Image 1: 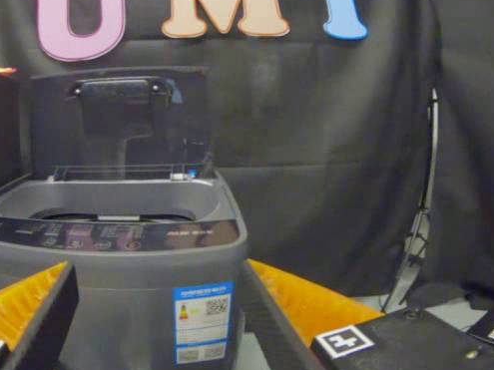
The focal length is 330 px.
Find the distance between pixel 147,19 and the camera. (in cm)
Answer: 73.2 cm or so.
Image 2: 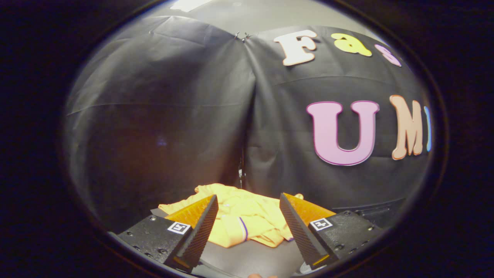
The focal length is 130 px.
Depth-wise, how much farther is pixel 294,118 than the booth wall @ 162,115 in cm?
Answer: Just about 16.5 cm.
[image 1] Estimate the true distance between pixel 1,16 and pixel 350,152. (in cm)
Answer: approx 114.8 cm
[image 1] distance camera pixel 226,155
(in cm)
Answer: I'd say 87.7 cm.
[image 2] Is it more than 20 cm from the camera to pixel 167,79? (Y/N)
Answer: Y.
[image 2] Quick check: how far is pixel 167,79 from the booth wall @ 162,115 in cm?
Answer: Roughly 16.8 cm in a straight line.
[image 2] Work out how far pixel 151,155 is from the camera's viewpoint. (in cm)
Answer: Estimated at 35.9 cm.
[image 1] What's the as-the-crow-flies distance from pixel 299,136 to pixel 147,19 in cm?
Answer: roughly 55.5 cm
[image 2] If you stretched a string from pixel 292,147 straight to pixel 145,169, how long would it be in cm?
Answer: Estimated: 63.1 cm.
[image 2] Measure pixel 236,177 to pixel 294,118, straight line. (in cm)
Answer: It comes to 47.6 cm.
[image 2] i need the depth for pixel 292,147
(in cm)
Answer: Approximately 55.6 cm.
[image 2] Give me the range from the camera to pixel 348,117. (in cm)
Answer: I'd estimate 39.0 cm.
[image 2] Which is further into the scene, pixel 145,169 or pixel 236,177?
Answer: Pixel 236,177 is deeper.
